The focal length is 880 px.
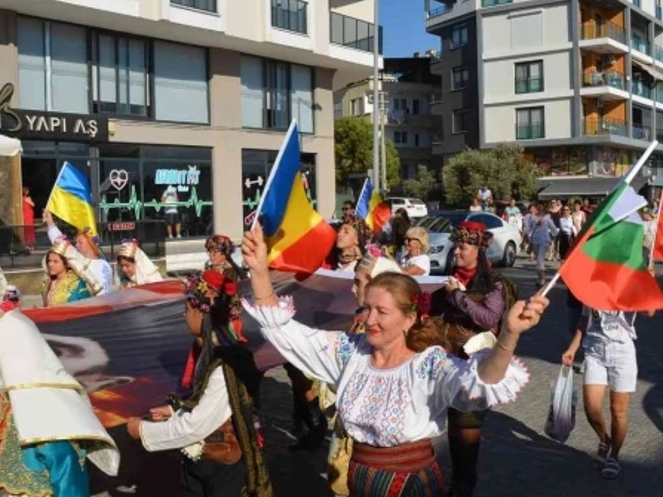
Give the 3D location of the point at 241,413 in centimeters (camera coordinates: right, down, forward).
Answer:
(-43, 78, 417)

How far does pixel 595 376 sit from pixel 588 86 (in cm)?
5326

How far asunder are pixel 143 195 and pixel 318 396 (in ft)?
60.3

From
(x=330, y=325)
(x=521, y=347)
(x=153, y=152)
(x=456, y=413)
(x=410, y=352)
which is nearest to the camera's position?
(x=410, y=352)

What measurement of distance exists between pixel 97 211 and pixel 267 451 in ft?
58.1

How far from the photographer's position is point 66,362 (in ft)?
18.4

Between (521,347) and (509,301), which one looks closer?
(509,301)

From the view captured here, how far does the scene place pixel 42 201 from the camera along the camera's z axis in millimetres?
22679

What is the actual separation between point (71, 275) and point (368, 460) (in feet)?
18.3

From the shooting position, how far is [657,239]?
656 cm

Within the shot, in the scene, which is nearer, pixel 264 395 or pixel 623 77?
pixel 264 395

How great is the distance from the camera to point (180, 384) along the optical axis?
548 centimetres

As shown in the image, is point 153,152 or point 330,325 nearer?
point 330,325

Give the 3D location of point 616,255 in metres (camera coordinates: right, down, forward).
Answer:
(1.36, 0.04, 4.15)

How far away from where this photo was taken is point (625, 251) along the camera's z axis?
4141 millimetres

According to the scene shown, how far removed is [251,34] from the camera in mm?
26203

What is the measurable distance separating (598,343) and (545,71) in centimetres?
5376

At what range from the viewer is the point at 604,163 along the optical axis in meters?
57.7

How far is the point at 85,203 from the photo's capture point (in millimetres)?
10889

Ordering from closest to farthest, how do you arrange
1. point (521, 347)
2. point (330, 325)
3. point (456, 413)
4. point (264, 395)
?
point (456, 413)
point (330, 325)
point (264, 395)
point (521, 347)

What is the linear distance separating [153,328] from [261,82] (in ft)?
73.6

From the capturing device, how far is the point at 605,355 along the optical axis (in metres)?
6.49

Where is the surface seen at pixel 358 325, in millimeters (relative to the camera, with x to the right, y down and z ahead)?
(188, 539, 6143)
